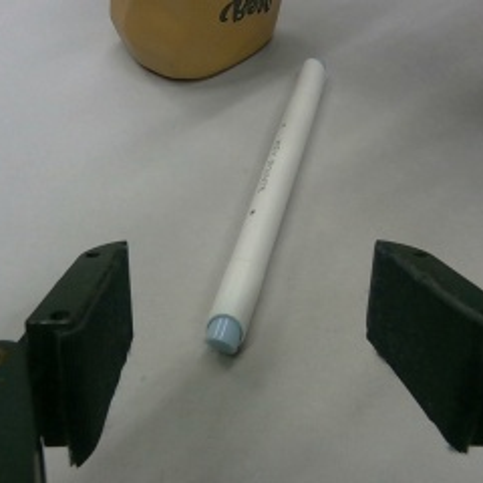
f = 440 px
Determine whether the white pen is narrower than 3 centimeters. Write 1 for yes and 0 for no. 1
